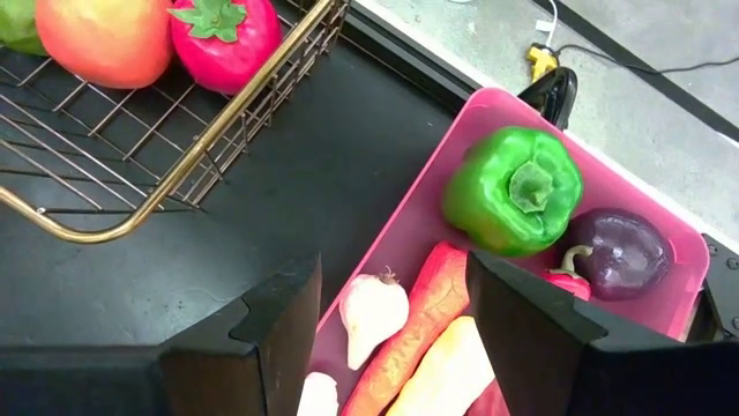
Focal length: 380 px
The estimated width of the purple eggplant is 2.2 inches.
